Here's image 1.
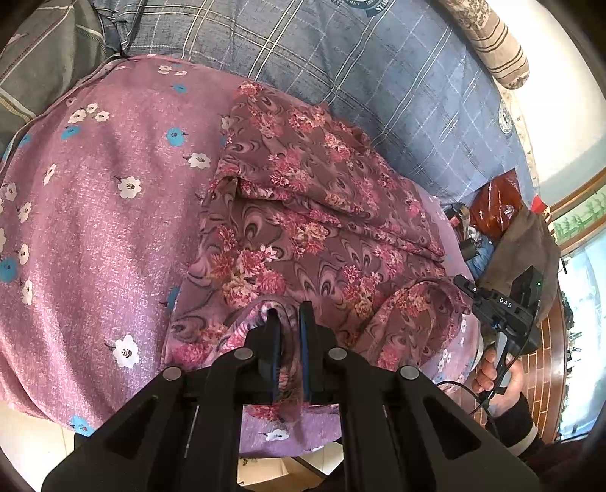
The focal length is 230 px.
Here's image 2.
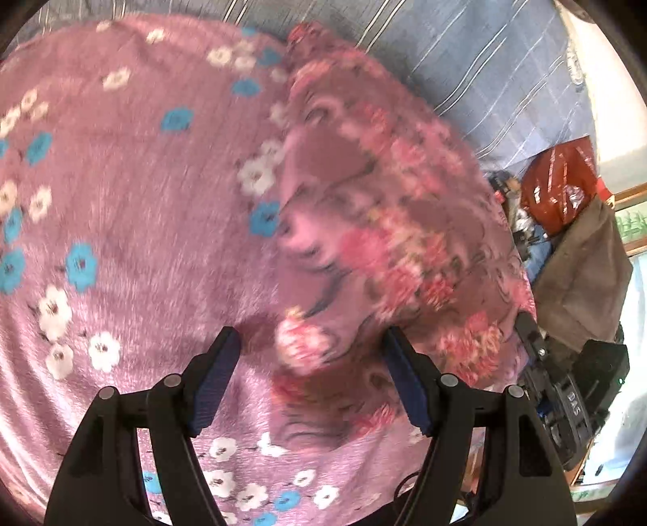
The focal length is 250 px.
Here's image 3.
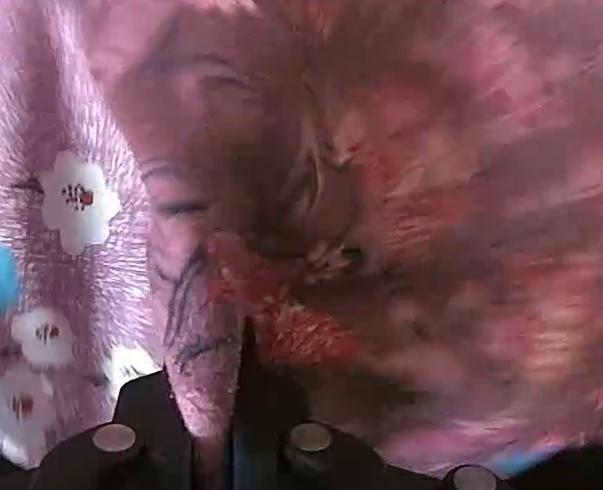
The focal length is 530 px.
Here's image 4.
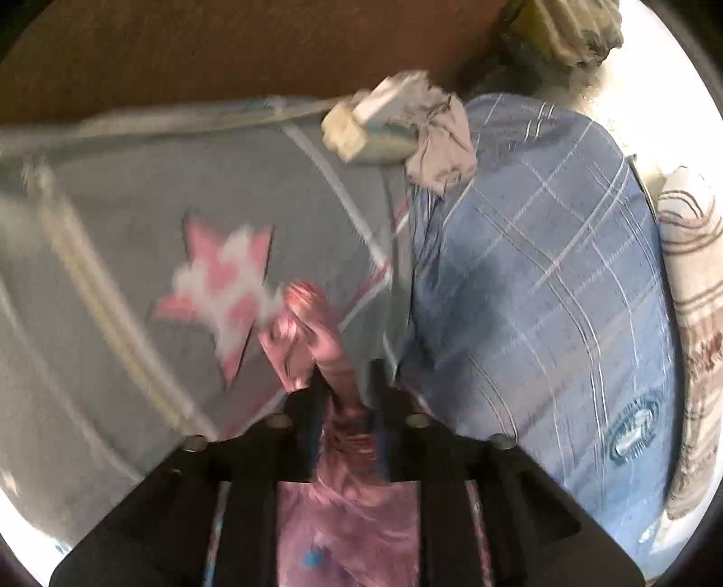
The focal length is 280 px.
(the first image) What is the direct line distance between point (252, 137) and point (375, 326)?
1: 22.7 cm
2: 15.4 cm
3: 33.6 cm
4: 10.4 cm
1
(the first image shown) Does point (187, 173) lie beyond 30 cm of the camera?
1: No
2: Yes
1
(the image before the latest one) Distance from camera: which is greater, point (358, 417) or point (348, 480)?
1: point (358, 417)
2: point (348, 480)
1
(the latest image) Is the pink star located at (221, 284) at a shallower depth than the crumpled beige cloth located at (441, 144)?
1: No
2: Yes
2
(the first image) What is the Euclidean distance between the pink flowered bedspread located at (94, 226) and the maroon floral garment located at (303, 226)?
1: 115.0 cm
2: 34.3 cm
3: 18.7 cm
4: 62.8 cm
3
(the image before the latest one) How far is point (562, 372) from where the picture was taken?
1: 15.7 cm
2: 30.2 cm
1
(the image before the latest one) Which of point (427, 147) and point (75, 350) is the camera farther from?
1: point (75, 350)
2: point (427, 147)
2
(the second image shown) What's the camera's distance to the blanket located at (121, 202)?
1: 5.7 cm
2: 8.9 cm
2
